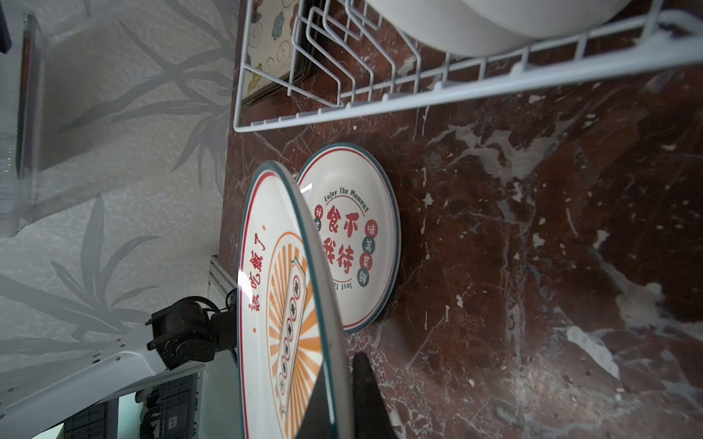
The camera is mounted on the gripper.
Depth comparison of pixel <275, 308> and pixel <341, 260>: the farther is pixel <341, 260>.
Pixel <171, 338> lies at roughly 37 cm from the camera.
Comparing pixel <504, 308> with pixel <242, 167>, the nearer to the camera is pixel <504, 308>.
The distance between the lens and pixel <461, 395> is 19 cm.
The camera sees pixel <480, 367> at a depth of 18 cm.
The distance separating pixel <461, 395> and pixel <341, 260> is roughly 16 cm.
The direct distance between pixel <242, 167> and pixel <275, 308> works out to 46 cm.
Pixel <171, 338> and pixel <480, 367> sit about 41 cm from each other.
